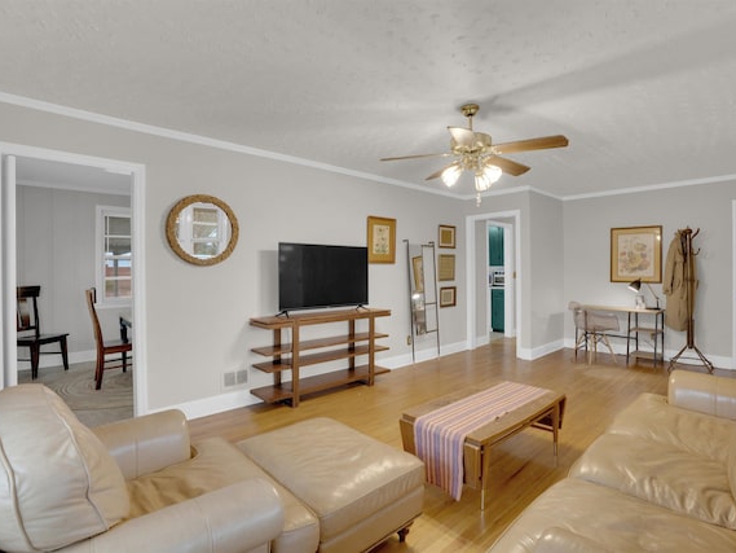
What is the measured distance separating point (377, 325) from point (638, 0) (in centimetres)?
382

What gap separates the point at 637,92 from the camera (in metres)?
2.54

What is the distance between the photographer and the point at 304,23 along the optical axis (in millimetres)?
1893

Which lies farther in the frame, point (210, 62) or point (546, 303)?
point (546, 303)

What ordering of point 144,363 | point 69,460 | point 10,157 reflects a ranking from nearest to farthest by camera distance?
point 69,460
point 10,157
point 144,363

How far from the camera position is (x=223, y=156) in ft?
11.8

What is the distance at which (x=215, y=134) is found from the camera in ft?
11.0

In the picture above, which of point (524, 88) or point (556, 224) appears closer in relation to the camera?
point (524, 88)

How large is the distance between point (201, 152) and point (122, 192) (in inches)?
119

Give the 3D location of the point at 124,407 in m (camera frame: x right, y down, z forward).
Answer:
(-2.24, 1.20, 3.70)

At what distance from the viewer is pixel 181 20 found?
187 centimetres

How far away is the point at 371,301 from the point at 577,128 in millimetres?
2743

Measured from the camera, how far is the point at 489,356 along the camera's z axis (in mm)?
5606

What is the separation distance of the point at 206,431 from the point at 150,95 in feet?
8.14

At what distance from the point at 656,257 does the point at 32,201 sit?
27.1 feet

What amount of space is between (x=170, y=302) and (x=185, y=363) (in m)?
0.54

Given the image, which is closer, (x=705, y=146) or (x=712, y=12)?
(x=712, y=12)

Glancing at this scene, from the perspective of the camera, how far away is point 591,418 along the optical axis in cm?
329

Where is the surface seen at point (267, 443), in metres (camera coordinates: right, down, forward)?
(-0.49, 0.82, 1.95)

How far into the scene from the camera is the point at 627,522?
1.25 metres

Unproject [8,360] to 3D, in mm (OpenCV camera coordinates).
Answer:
(-2410, 564, 2713)

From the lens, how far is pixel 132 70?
2333 millimetres

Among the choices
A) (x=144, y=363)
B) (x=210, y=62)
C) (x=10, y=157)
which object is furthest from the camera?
(x=144, y=363)
